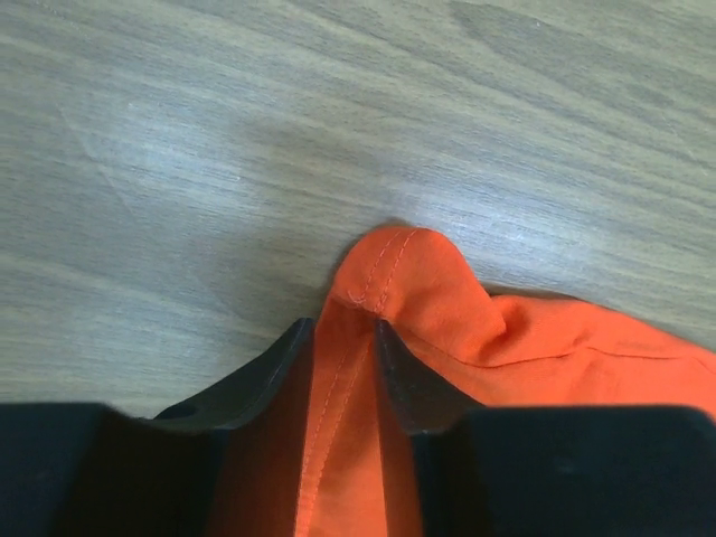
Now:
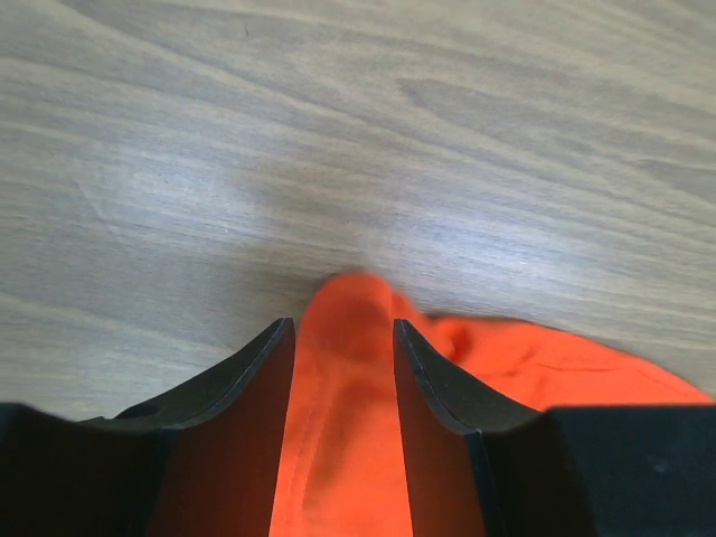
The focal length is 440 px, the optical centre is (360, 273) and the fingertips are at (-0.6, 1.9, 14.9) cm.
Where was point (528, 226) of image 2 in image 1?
[587, 190]
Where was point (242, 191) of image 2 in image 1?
[258, 131]
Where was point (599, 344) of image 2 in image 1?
[655, 328]
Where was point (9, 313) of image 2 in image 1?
out of view
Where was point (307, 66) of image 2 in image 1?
out of view
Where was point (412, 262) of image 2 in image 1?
[452, 225]
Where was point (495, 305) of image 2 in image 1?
[541, 280]
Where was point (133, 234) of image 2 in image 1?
[128, 177]
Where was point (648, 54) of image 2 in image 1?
out of view
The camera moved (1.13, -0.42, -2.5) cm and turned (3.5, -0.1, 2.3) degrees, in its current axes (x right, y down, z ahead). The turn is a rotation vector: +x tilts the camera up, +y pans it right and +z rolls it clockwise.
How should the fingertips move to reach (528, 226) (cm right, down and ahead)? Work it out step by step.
Same point in image 1: (587, 190)
Lens distortion: small
With the camera's turn undone = (587, 190) rotated by (-3.5, 0.1, -2.3) degrees = (583, 209)
Disparity in x = 583 − 528 = 55 px
Pixels from centre = 583 − 360 = 223 px
Depth = (focal length × move right − pixels from centre × move ahead) / disparity = (440 × 1.13 − 223 × (-2.5)) / 55 = (497.2 − (-557.5)) / 55 = 1054.7 / 55 = 19.2 cm
Right of the camera = (x − centre x) × depth / focal length = (528 − 360) × 19.2 / 440 = 7.3 cm
Down from the camera = (y − centre y) × depth / focal length = (226 − 273) × 19.2 / 440 = -2.1 cm
From the fingertips = (right, down, depth) − fingertips = (7.3, -2.1, 19.2) − (-0.6, 1.9, 14.9) = (7.9, -4.0, 4.3) cm
Is that point where the fingertips would close? no
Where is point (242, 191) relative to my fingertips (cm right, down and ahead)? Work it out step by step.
Same point in image 1: (258, 131)
Lens distortion: small
With the camera's turn undone = (258, 131) rotated by (-3.5, 0.1, -2.3) degrees = (256, 164)
Disparity in y = 164 − 191 = -27 px
Pixels from centre = 164 − 273 = -109 px
Depth = (focal length × move down − pixels from centre × move ahead) / disparity = (440 × (-0.42) − (-109) × (-2.5)) / (-27) = (-184.8 − 272.5) / (-27) = -457.3 / (-27) = 16.9 cm
Right of the camera = (x − centre x) × depth / focal length = (242 − 360) × 16.9 / 440 = -4.5 cm
Down from the camera = (y − centre y) × depth / focal length = (191 − 273) × 16.9 / 440 = -3.1 cm
From the fingertips = (right, down, depth) − fingertips = (-4.5, -3.1, 16.9) − (-0.6, 1.9, 14.9) = (-3.9, -5.0, 2.0) cm
Is that point where the fingertips would close? no
